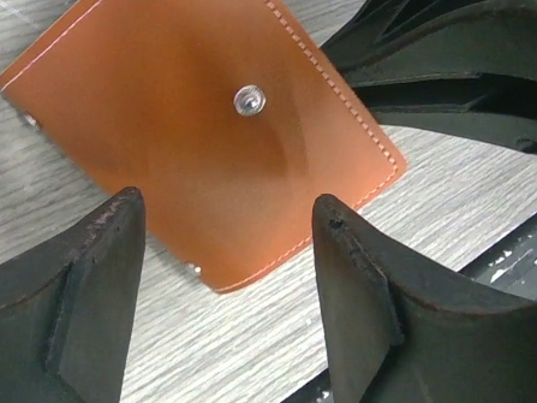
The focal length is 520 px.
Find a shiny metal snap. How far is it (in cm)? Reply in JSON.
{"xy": [251, 99], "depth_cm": 15.1}
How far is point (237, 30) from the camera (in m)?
0.144
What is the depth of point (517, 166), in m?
0.291
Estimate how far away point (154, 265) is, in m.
0.186
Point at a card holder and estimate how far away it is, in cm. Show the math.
Location: (177, 83)
Endpoints: (104, 188), (303, 31)
Span in pixels = sqrt((303 - 104)**2 + (188 - 31)**2) = 253 px
True span ~ 7.6 cm
Distance = focal length * true span / span in pixels = 520 * 7.6 / 253 = 15.6 cm
